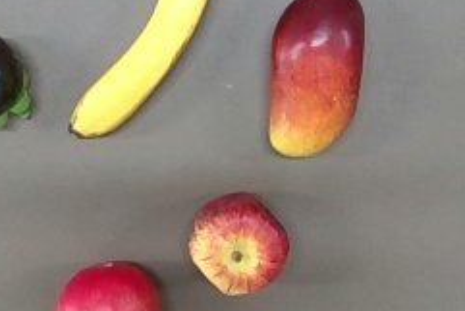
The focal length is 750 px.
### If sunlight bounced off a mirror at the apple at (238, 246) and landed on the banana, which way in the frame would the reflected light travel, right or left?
left

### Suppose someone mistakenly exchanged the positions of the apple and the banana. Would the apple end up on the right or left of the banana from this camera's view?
left

